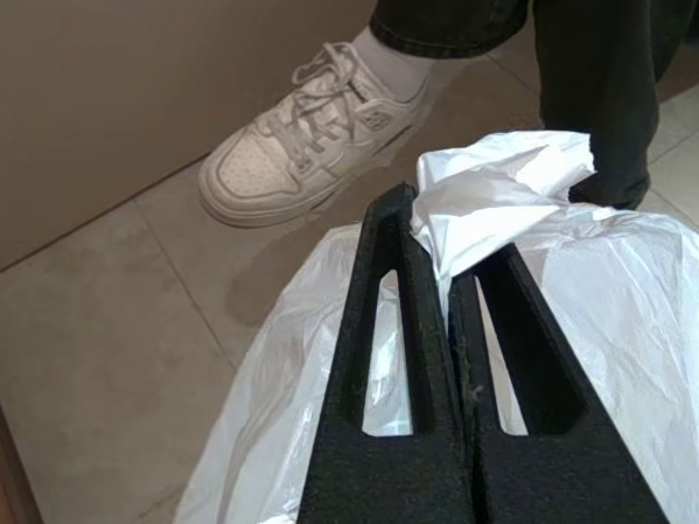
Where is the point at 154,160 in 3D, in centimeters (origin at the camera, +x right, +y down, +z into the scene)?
(-25.4, -13.2, 98.9)

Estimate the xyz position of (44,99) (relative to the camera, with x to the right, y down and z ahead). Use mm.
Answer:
(-335, -178, 832)

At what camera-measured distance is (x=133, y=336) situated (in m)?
0.921

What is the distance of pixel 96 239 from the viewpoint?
0.996 m

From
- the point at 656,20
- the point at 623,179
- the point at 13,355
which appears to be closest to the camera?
the point at 656,20

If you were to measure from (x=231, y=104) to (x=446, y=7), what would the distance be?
16.48 inches

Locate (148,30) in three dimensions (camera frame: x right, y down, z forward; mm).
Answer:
(-225, -259, 846)

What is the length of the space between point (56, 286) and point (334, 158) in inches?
17.65

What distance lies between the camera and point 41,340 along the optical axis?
920 millimetres

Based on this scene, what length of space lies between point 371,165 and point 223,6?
27.9cm

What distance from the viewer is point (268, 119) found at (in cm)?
70.6

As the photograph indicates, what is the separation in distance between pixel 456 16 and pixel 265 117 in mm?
197

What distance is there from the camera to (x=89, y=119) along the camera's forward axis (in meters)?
0.878

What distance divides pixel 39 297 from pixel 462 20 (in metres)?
0.623

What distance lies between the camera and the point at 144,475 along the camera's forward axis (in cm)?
82.9

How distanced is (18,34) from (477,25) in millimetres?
464

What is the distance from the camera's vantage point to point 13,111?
819 millimetres

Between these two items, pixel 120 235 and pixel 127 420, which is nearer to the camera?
pixel 127 420

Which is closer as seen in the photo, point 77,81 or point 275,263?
point 77,81

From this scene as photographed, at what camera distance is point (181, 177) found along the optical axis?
1.049 m

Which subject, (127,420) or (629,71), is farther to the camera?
(127,420)

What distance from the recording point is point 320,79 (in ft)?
2.301

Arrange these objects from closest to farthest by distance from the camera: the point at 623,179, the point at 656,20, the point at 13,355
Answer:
the point at 656,20 < the point at 623,179 < the point at 13,355
